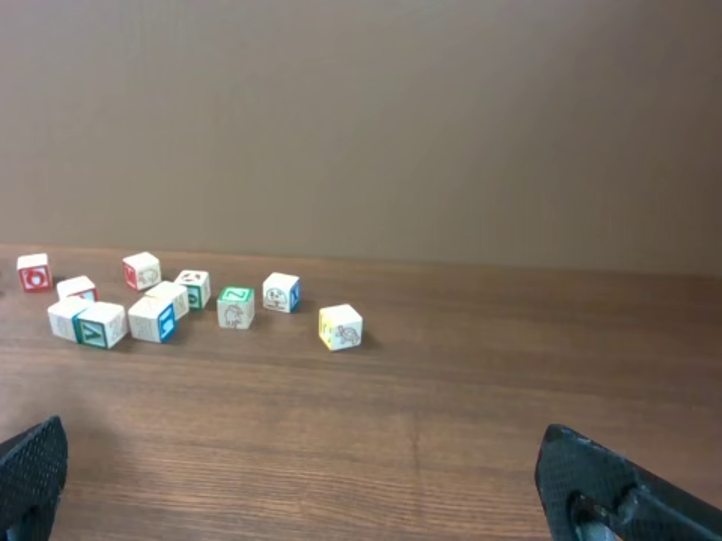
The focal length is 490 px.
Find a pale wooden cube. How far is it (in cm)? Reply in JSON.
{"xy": [282, 284], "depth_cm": 50.4}
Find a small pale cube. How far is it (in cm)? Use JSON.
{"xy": [342, 322], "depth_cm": 44.2}
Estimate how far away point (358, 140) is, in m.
0.57
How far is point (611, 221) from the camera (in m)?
0.59
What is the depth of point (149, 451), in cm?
33.5
